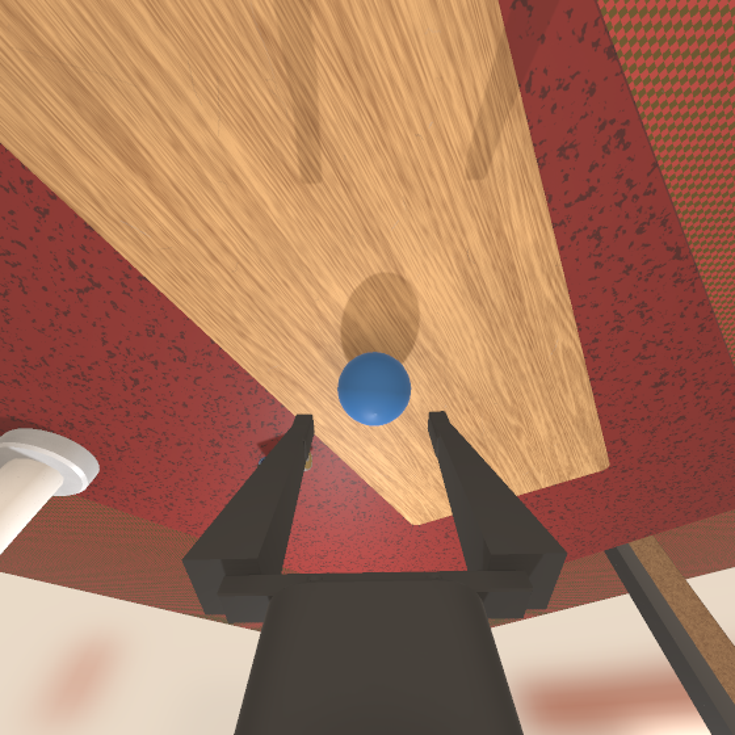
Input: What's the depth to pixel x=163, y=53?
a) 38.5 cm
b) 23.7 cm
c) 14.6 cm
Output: c)
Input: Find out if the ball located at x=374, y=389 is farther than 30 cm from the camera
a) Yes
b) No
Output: b)
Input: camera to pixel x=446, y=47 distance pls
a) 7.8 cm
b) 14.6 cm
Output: b)
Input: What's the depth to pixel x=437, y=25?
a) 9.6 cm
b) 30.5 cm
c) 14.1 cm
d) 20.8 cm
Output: c)
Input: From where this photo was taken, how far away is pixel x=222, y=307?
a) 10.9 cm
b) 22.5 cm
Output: b)
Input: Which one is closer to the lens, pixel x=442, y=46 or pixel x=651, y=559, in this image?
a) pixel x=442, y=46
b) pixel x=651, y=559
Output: a)
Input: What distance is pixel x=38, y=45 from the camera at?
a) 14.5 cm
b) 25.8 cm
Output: a)
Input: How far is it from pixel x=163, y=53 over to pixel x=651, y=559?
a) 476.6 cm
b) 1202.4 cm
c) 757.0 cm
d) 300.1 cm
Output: d)
